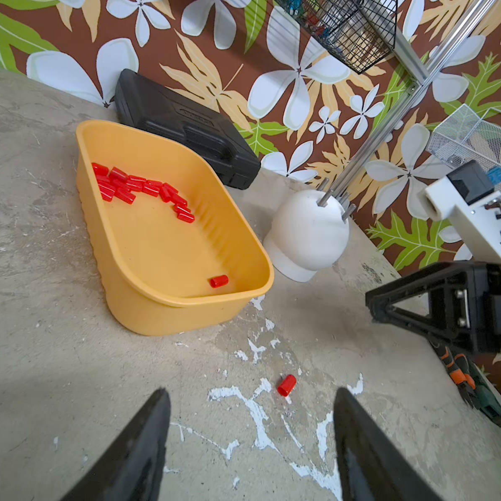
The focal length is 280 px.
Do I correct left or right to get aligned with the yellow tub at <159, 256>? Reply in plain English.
The answer is left.
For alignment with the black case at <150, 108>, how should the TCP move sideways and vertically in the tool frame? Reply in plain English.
Approximately 15.5 cm to the left and 7.0 cm up.
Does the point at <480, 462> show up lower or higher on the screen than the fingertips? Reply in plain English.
The point at <480, 462> is lower in the image.
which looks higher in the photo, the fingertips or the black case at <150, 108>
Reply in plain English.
The black case at <150, 108> is higher in the photo.
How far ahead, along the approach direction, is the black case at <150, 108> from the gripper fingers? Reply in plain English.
Roughly 39.7 cm ahead of the tips.
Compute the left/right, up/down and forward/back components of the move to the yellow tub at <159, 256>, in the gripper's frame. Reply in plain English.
The hand-frame displacement from the fingertips to the yellow tub at <159, 256> is 10.6 cm to the left, 6.2 cm down and 20.9 cm forward.
